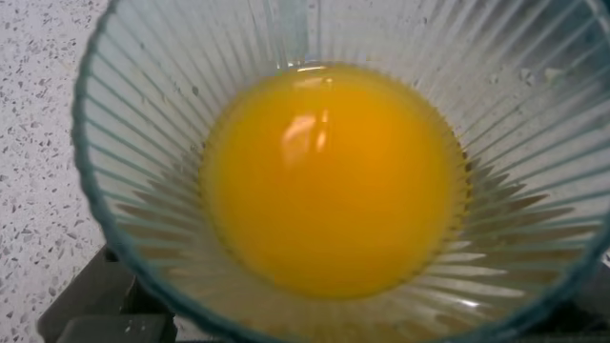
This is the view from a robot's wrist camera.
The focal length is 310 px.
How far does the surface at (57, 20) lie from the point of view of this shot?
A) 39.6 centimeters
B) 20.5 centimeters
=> B
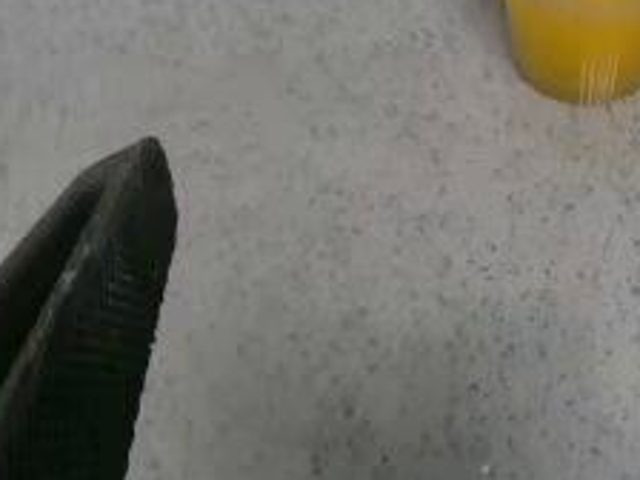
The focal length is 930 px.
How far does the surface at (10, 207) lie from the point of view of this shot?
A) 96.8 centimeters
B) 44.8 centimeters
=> B
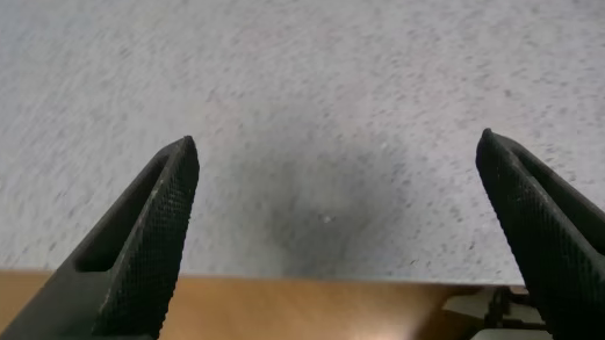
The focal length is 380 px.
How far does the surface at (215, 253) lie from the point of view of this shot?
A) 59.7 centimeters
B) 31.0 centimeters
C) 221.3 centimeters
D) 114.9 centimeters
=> B
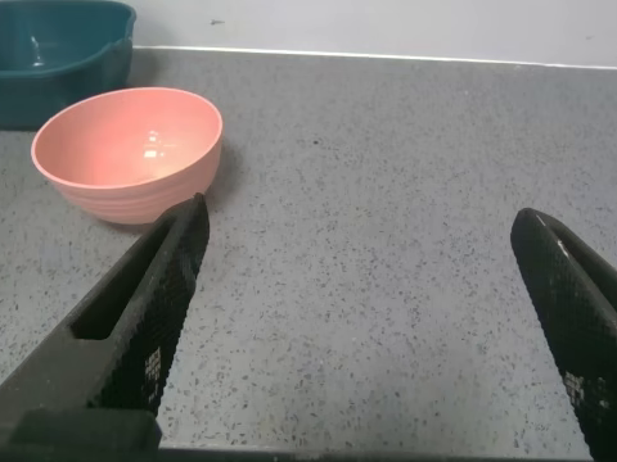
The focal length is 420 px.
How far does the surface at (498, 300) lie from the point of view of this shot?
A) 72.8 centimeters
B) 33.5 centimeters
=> B
